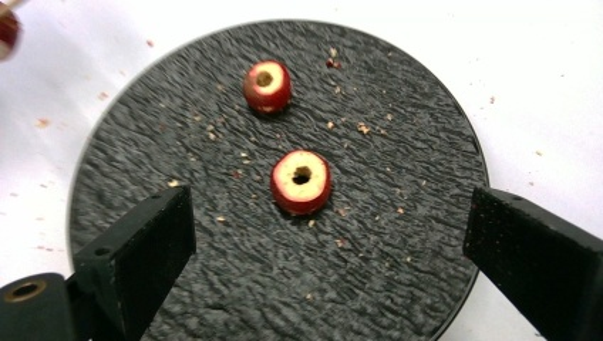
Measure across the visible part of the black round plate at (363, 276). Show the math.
Physical span ≈ 20.7 cm
Edge pixels: (77, 180), (487, 180)
Apparent span = 487 − 77 = 410 px
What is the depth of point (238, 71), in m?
0.197
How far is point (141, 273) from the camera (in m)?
0.064
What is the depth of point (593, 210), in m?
0.161
